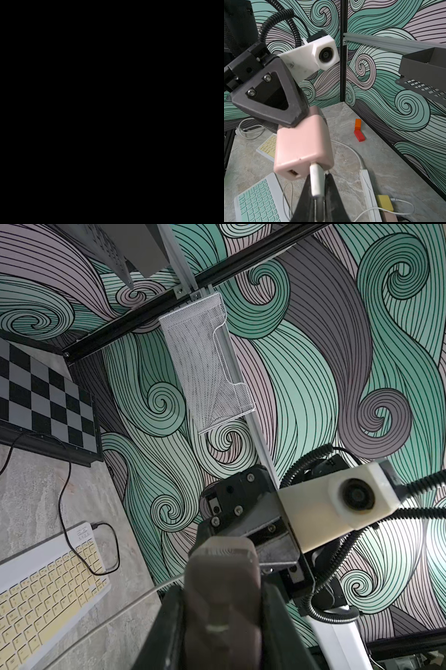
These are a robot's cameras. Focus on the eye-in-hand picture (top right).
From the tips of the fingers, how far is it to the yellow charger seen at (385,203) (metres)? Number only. 0.41
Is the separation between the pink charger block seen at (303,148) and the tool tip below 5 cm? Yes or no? yes
